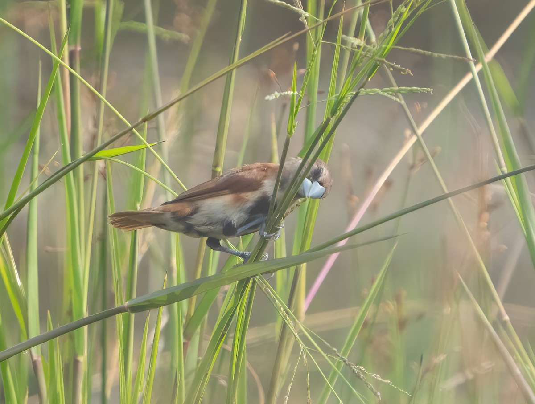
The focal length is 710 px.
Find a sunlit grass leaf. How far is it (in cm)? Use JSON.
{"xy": [120, 151], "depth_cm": 32.4}
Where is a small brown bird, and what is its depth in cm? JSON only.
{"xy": [228, 204], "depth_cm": 36.0}
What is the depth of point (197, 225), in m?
0.355
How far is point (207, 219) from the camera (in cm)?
35.6
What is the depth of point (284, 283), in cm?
44.0
